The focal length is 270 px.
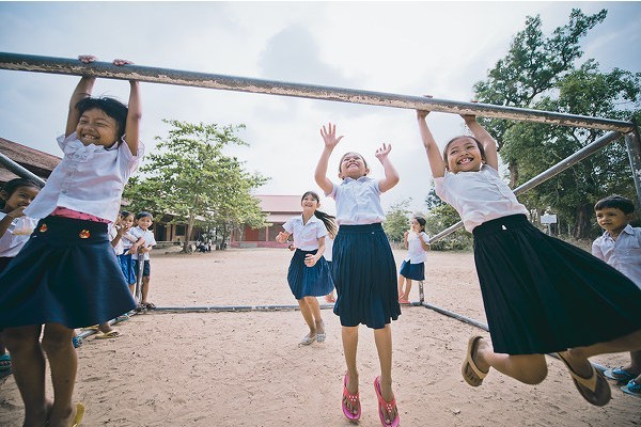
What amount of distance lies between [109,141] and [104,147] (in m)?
0.07

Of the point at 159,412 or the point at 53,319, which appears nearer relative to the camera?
the point at 53,319

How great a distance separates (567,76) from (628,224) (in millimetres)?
21929

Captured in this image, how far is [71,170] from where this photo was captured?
162 centimetres

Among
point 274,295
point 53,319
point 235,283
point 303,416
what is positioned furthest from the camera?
point 235,283

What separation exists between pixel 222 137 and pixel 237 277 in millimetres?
13670

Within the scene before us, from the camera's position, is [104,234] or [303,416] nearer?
[104,234]

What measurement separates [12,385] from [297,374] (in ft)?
8.25

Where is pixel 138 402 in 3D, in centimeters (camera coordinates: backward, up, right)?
(-219, -152, -146)

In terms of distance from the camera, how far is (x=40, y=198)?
1.57 metres

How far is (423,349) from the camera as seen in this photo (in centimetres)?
327

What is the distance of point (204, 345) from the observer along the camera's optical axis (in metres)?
3.40

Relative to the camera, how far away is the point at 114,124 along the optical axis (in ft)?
5.94

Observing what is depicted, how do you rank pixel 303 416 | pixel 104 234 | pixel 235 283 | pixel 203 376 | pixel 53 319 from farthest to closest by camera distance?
pixel 235 283
pixel 203 376
pixel 303 416
pixel 104 234
pixel 53 319

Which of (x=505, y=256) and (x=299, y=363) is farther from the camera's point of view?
(x=299, y=363)

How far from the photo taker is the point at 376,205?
2.25 meters

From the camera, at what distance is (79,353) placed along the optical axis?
10.3ft

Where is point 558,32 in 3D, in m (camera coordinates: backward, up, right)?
(-22.31, 14.82, 19.45)

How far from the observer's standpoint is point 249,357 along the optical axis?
10.1ft

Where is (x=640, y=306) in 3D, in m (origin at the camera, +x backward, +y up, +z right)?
(-1.35, -0.46, 1.58)

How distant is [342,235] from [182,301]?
538 cm

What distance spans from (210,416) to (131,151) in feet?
6.49

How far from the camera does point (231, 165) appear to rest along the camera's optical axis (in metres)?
20.3
